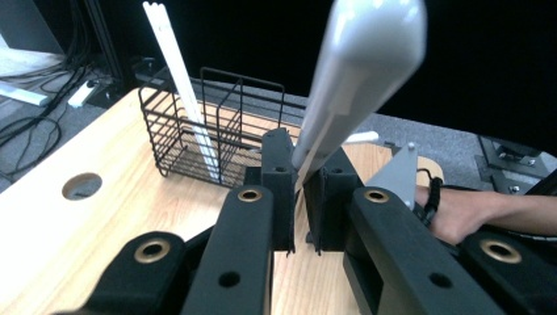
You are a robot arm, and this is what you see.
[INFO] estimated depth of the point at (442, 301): 5 centimeters
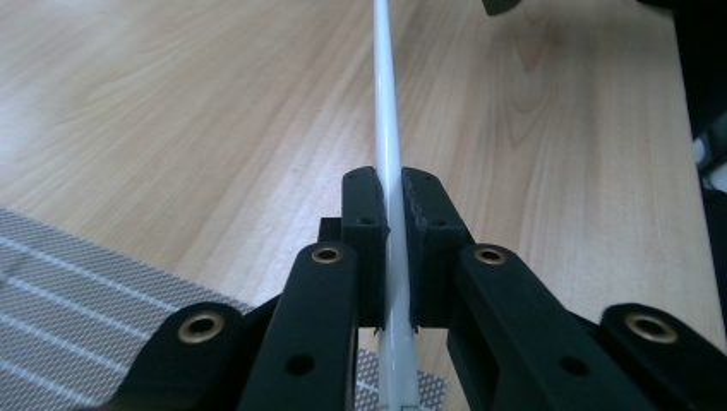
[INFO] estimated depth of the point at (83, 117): 20 centimeters
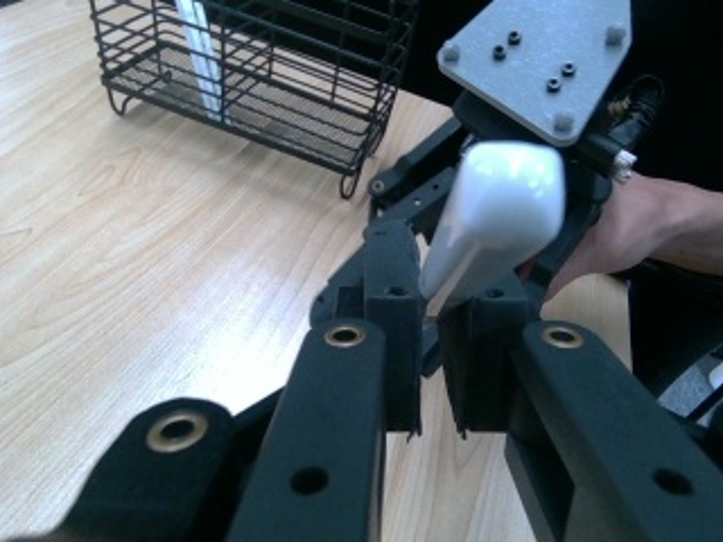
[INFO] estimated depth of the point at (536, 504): 7 centimeters
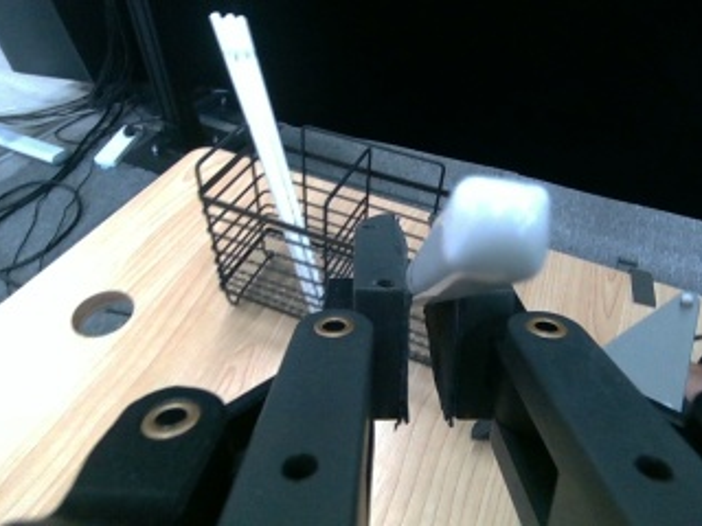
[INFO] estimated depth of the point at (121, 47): 161 centimeters
